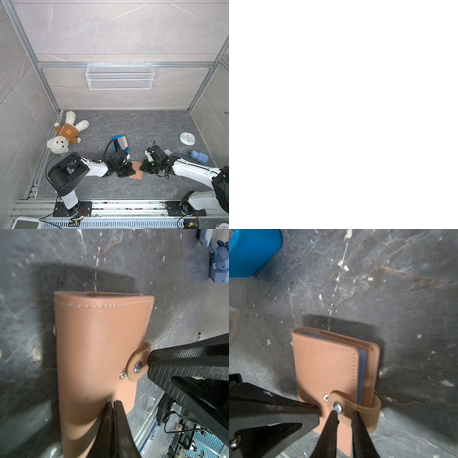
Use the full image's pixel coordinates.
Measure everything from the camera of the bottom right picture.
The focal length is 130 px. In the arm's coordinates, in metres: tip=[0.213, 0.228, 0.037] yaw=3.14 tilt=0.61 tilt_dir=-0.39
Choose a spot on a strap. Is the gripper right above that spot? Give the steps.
Strap: at (365, 409)
Spot straight below the gripper: (346, 413)
Offset right in the image ≈ 0.014 m
Offset up in the image ≈ 0.007 m
Image right, in the arm's axes = (cos(yaw), sin(yaw)) = (cos(3.14), sin(3.14)) = (-1.000, 0.002)
Image up, in the arm's axes = (-sin(yaw), cos(yaw)) = (-0.002, -1.000)
Move = offset right * image right + offset up * image up = 0.014 * (-1.000, 0.002) + 0.007 * (-0.002, -1.000) = (-0.014, -0.007) m
Goal = tip + move = (0.213, 0.228) + (-0.014, -0.007) = (0.199, 0.221) m
Distance to move = sqrt((-0.014)^2 + (-0.007)^2) = 0.016 m
Lined up (within 0.02 m)? 0.016 < 0.02, so yes
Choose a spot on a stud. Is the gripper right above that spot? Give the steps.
Stud: at (325, 397)
Spot straight below the gripper: (346, 413)
Offset right in the image ≈ -0.023 m
Offset up in the image ≈ 0.003 m
Image right, in the arm's axes = (cos(yaw), sin(yaw)) = (cos(3.14), sin(3.14)) = (-1.000, 0.002)
Image up, in the arm's axes = (-sin(yaw), cos(yaw)) = (-0.002, -1.000)
Move = offset right * image right + offset up * image up = -0.023 * (-1.000, 0.002) + 0.003 * (-0.002, -1.000) = (0.023, -0.003) m
Goal = tip + move = (0.213, 0.228) + (0.023, -0.003) = (0.236, 0.225) m
Distance to move = sqrt(0.023^2 + (-0.003)^2) = 0.023 m
Lined up (within 0.02 m)? 0.023 >= 0.02, so no
